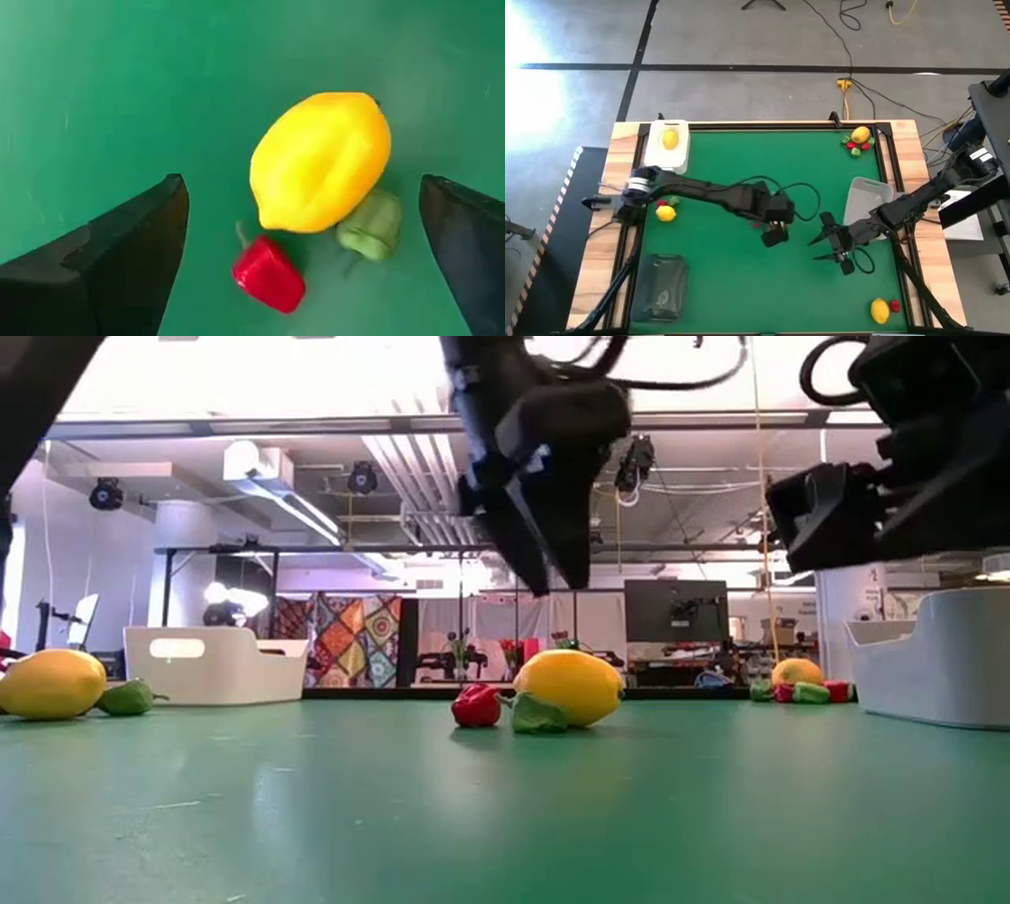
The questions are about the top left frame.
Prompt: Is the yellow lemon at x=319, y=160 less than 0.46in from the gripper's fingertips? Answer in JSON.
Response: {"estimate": false}

